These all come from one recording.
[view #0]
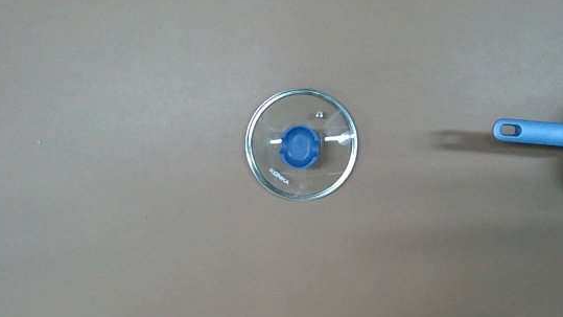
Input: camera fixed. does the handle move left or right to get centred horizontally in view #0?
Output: left
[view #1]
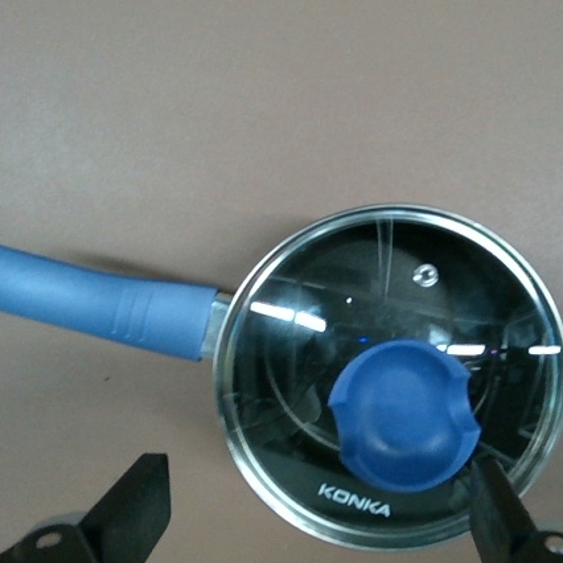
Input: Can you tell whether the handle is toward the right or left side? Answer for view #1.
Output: left
